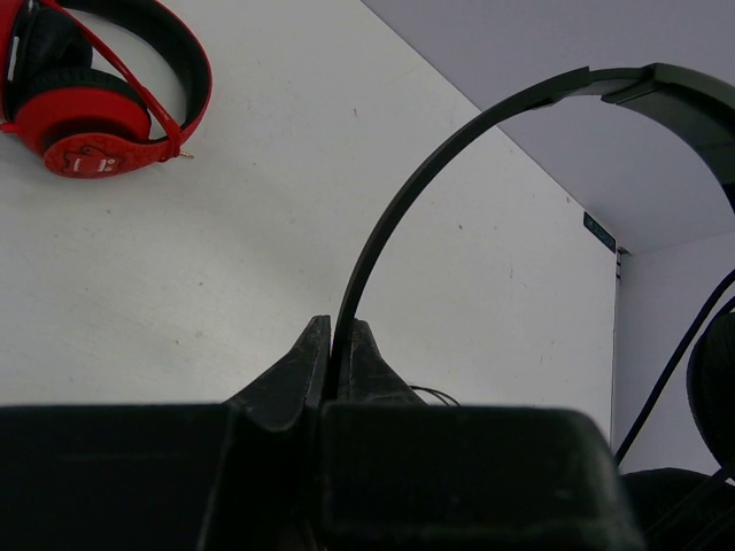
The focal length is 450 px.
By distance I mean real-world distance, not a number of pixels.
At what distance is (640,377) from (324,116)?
2.264ft

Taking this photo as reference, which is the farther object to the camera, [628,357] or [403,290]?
[628,357]

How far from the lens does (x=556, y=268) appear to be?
72.7 cm

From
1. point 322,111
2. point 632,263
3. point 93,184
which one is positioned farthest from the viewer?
point 632,263

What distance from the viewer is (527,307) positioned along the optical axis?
661 mm

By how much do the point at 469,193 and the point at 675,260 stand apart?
1.567ft

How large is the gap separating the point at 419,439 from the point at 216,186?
0.436 m

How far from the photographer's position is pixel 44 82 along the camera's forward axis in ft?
0.970

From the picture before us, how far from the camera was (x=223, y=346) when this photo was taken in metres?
0.403

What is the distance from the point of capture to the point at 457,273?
23.34 inches

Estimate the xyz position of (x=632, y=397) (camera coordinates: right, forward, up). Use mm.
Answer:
(473, 773, -204)

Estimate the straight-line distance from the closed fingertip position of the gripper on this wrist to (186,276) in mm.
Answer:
290

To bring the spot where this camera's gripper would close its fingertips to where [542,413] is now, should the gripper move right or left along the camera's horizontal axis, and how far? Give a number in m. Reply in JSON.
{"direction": "right", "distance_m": 0.019}

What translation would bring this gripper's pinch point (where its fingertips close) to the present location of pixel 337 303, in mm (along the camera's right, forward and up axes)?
(-18, 330, -8)

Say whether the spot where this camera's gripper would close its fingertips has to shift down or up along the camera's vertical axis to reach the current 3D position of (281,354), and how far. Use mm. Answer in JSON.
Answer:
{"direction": "down", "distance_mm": 55}

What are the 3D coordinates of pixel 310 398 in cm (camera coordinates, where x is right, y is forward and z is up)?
(-0.9, 8.4, -2.2)

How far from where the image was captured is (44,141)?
0.307 metres

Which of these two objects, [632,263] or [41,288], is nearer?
[41,288]

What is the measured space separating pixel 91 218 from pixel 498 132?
1.960 feet

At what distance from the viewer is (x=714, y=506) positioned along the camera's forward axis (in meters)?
0.140

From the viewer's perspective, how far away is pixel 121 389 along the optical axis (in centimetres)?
35.1

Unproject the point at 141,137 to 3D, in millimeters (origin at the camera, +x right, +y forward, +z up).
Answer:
(-167, 344, 110)

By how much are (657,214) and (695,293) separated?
0.151m

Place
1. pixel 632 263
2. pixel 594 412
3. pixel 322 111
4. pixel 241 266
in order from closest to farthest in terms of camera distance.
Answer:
pixel 241 266 → pixel 322 111 → pixel 594 412 → pixel 632 263

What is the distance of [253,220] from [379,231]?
1.147 feet

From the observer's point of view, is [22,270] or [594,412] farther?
[594,412]

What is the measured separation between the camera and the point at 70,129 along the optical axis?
1.002 ft
